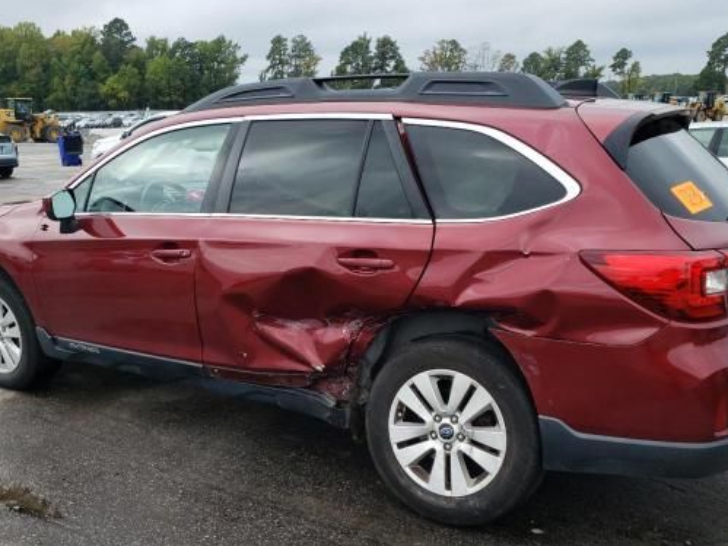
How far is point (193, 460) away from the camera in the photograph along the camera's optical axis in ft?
12.8

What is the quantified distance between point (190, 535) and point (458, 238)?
1622 millimetres

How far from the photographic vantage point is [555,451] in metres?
2.95

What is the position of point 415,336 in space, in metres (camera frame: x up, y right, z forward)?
(-0.26, 0.21, 3.22)

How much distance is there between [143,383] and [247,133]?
203 cm

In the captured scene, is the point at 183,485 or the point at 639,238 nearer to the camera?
the point at 639,238

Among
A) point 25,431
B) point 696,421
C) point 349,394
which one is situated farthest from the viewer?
point 25,431

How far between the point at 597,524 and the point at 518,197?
142 cm

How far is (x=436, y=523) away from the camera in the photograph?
3.25 meters

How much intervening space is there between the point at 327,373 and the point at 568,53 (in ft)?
266

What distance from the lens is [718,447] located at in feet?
9.11

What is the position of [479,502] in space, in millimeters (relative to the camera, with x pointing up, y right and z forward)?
(-914, 459, 3109)

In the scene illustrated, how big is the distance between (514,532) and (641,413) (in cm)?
79

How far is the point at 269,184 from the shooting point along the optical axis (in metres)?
3.69

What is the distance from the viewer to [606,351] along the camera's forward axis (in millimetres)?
2802

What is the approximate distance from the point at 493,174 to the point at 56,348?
280 cm

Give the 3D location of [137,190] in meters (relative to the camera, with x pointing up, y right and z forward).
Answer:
(0.44, -1.21, 4.18)

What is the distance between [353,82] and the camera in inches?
165

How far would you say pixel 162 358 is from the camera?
4.00 meters

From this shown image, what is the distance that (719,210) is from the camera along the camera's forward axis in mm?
3101

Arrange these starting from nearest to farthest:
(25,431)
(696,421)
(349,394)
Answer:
(696,421) → (349,394) → (25,431)

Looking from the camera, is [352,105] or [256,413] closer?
[352,105]

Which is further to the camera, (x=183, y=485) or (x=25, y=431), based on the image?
(x=25, y=431)
